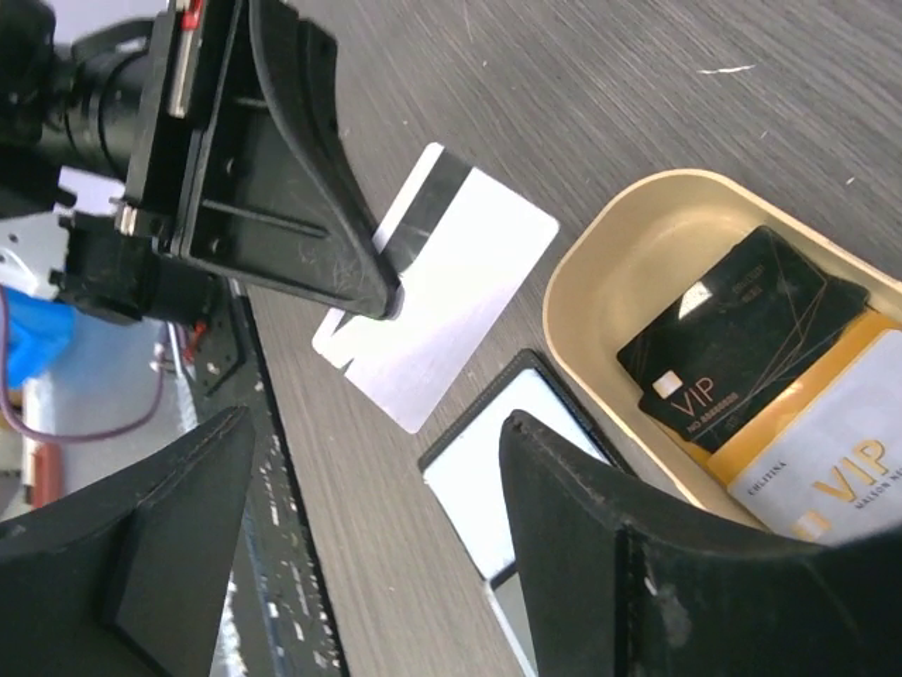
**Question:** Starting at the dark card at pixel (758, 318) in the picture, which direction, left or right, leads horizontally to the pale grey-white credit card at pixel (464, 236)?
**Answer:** left

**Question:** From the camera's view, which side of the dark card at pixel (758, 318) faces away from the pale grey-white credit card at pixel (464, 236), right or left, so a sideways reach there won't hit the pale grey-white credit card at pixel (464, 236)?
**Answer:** right

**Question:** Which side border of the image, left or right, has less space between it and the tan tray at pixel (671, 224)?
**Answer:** right

